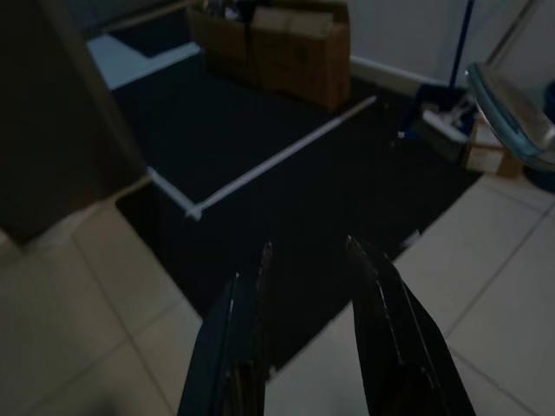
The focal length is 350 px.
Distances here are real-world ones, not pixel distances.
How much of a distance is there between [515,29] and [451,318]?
0.918m

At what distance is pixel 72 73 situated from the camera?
101.9 cm

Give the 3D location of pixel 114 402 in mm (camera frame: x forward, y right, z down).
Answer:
(810, -387, 454)

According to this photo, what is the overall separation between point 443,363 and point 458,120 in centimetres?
137.2

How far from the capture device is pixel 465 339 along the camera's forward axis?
81.0 centimetres

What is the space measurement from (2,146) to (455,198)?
133.9 centimetres

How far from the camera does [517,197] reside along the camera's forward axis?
3.498ft

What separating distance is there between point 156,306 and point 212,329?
0.970 m

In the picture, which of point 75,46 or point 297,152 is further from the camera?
point 297,152

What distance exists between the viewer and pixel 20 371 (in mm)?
883

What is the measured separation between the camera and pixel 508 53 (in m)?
1.191

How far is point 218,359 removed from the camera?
7.0 cm

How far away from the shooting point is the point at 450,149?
122.0 cm

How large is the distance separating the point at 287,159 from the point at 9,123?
0.850 metres

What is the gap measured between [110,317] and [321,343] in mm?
568

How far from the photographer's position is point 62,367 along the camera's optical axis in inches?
34.43

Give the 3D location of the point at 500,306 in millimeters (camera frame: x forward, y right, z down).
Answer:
(850, 530, 242)

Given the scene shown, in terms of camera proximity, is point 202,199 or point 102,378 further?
point 202,199

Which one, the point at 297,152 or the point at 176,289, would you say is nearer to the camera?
the point at 176,289

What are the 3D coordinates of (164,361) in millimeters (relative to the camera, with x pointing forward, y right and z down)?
(855, -285, 379)

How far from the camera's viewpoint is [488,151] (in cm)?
109.9
